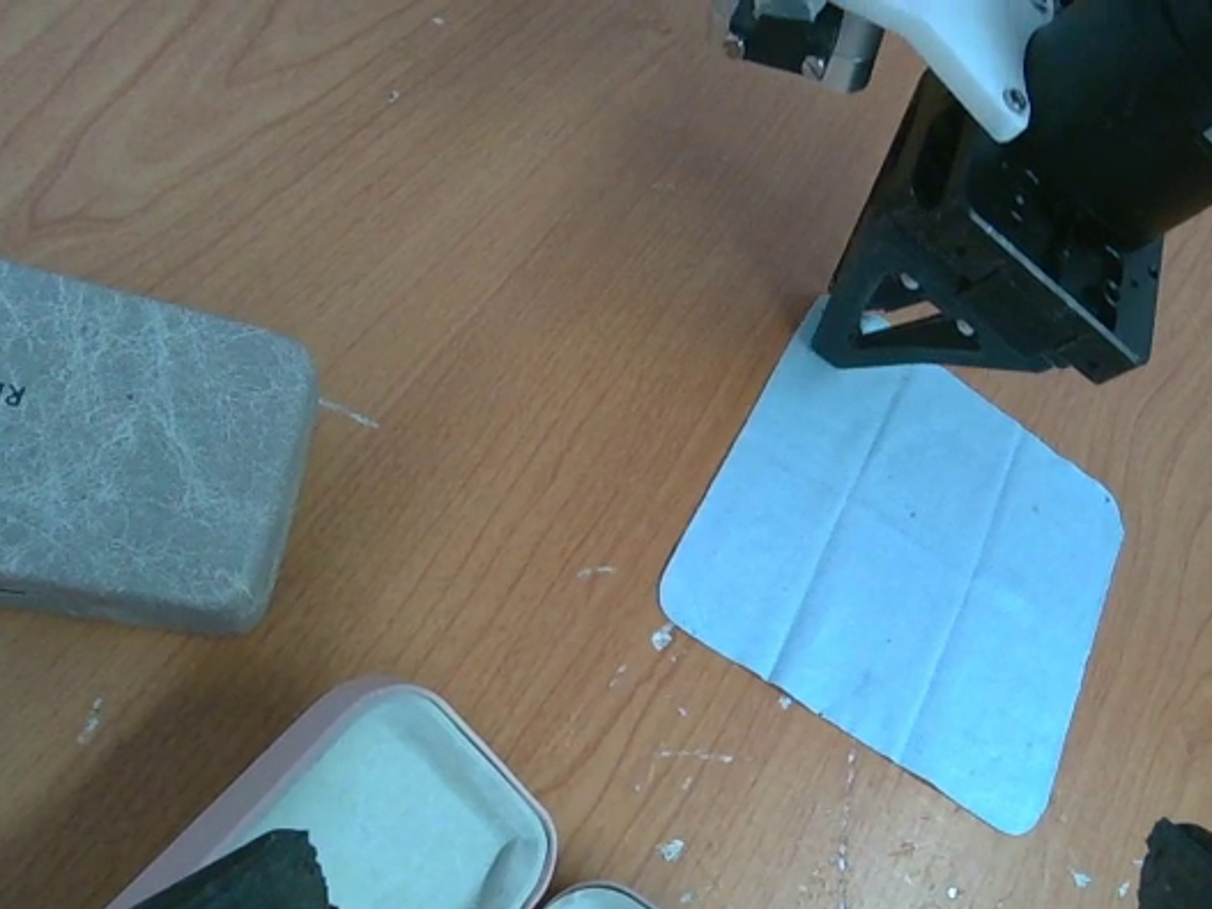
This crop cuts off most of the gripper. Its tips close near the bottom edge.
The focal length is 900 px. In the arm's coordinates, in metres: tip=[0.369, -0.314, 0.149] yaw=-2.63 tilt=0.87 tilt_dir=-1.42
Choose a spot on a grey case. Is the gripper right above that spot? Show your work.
Grey case: pixel (150, 424)
Spot straight below the gripper: (517, 889)
Error right in the image ≈ -0.087 m
Error up in the image ≈ 0.089 m
Image right, in the arm's axes = (cos(yaw), sin(yaw)) = (cos(-2.63), sin(-2.63)) = (-0.872, -0.490)
Image up, in the arm's axes = (-sin(yaw), cos(yaw)) = (0.490, -0.872)
Move = error right · image right + error up · image up = -0.087 · (-0.872, -0.490) + 0.089 · (0.490, -0.872) = (0.119, -0.035) m
New position = tip + move = (0.369, -0.314) + (0.119, -0.035) = (0.488, -0.349) m
Distance to move = √(0.119² + (-0.035)²) = 0.124 m
Lined up (within 0.02 m)? 0.124 ≥ 0.02, so no
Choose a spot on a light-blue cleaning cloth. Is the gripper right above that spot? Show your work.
Light-blue cleaning cloth: pixel (891, 553)
Spot straight below the gripper: (517, 889)
Error right in the image ≈ 0.112 m
Error up in the image ≈ 0.101 m
Image right, in the arm's axes = (cos(yaw), sin(yaw)) = (cos(-2.63), sin(-2.63)) = (-0.872, -0.490)
Image up, in the arm's axes = (-sin(yaw), cos(yaw)) = (0.490, -0.872)
Move = error right · image right + error up · image up = 0.112 · (-0.872, -0.490) + 0.101 · (0.490, -0.872) = (-0.048, -0.143) m
New position = tip + move = (0.369, -0.314) + (-0.048, -0.143) = (0.321, -0.457) m
Distance to move = √((-0.048)² + (-0.143)²) = 0.151 m
Lined up (within 0.02 m)? 0.151 ≥ 0.02, so no
